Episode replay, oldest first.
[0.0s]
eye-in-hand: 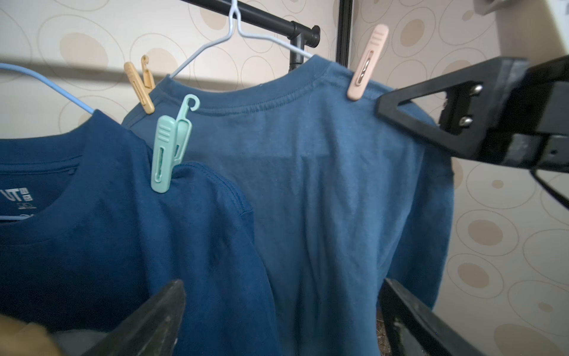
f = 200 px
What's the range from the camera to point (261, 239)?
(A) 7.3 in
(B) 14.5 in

(A)

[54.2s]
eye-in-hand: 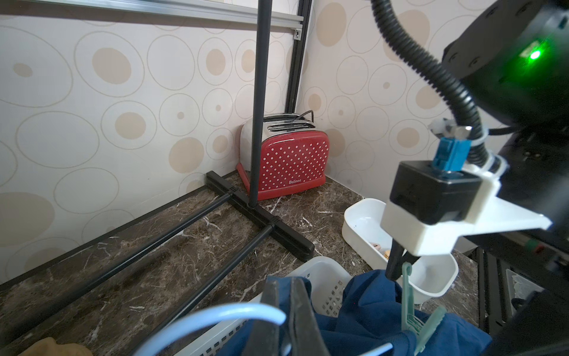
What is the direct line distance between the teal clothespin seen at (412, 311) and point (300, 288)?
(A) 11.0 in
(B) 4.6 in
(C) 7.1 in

(C)

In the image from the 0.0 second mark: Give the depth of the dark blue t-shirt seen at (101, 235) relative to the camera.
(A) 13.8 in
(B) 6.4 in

(B)

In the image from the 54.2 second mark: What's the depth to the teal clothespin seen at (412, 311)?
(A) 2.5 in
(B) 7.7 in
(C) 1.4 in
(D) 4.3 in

(B)

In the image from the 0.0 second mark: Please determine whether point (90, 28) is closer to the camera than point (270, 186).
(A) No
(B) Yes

(A)

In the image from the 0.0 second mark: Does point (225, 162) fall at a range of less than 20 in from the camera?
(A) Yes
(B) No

(A)

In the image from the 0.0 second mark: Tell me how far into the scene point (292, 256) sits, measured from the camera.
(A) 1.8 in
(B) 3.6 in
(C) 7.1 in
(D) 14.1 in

(C)

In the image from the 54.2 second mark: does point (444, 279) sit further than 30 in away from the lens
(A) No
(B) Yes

(A)

